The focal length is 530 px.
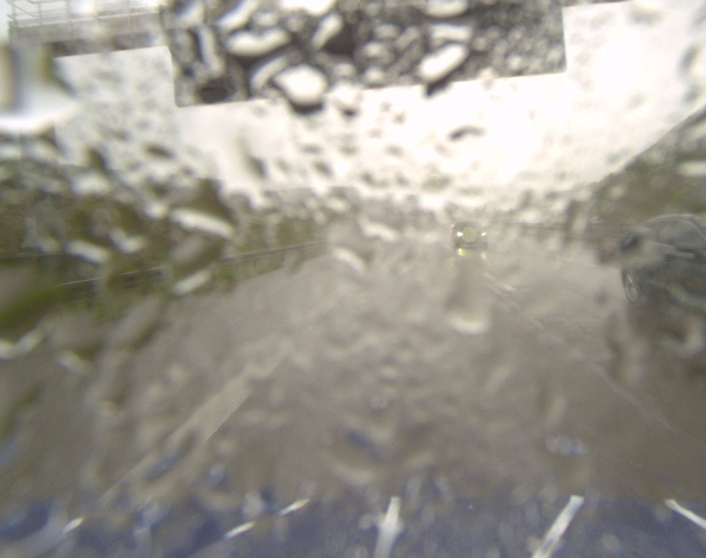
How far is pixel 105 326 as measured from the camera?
32.7 ft

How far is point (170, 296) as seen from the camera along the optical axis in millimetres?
14714

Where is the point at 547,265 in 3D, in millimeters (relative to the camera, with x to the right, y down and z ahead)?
(5544, -411, 14579)

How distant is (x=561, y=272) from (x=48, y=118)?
1467cm

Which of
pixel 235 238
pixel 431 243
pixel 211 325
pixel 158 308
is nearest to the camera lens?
pixel 431 243

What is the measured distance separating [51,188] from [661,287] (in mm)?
15020

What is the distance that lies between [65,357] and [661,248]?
9.11 m

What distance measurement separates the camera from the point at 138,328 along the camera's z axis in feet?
31.7

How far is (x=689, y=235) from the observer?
8.16 m

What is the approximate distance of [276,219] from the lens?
4590 centimetres

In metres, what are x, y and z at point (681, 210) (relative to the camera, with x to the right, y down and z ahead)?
(44.26, -9.24, 67.21)

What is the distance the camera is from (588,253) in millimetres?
9919

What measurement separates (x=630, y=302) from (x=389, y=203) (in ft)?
15.4

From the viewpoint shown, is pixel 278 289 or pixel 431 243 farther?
pixel 278 289

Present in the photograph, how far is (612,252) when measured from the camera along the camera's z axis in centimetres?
961

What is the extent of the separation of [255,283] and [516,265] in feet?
30.2

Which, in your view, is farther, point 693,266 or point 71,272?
point 71,272

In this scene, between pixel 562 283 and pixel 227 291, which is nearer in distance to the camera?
pixel 562 283

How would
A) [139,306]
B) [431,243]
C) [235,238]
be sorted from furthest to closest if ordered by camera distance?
1. [235,238]
2. [139,306]
3. [431,243]

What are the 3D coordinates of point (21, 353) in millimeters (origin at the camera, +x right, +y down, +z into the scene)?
(-4529, 989, 7985)

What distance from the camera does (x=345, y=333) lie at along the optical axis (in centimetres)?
687

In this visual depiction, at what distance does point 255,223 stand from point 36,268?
25.1 meters

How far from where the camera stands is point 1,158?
20796 mm
